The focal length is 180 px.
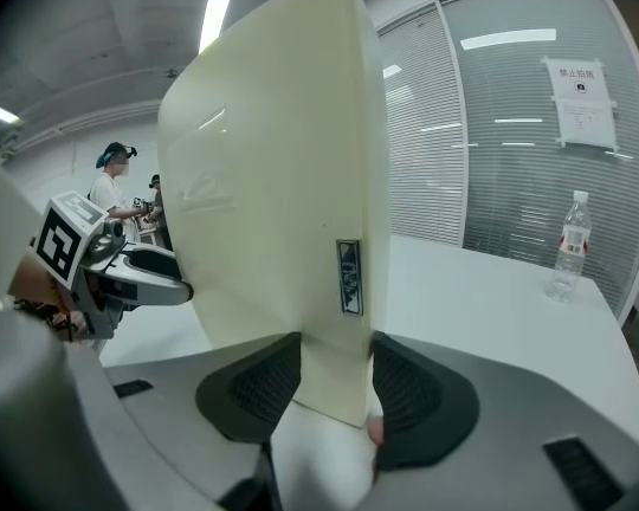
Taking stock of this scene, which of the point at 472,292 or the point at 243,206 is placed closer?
the point at 243,206

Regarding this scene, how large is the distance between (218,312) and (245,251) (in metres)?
0.081

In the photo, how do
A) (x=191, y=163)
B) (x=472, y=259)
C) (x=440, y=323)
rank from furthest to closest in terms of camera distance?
(x=472, y=259), (x=440, y=323), (x=191, y=163)

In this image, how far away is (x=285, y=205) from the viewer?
84 mm

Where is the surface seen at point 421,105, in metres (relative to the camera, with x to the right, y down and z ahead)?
(0.649, -0.988, 0.845)

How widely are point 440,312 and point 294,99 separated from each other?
0.339 meters

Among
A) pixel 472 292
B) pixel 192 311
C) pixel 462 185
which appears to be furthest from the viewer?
pixel 462 185

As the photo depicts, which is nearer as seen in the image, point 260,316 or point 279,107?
point 279,107

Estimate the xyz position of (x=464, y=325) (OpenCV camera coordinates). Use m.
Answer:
(0.224, 0.114, 0.219)

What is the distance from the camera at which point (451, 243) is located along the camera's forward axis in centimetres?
96.2

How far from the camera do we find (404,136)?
103.3 centimetres

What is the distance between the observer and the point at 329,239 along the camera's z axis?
0.257ft

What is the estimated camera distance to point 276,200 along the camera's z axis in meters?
0.086

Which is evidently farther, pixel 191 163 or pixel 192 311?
pixel 192 311

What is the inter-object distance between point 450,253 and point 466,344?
413 mm

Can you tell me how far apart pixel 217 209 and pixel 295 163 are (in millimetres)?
68

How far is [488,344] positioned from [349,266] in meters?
0.268

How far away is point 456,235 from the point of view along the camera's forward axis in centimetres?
92.4

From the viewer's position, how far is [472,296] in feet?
0.919

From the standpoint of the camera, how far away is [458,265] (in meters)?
0.416

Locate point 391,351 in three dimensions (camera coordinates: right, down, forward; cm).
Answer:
(3.2, 4.4, 7.2)

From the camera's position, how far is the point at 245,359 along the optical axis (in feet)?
0.214

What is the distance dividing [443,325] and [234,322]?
0.282m
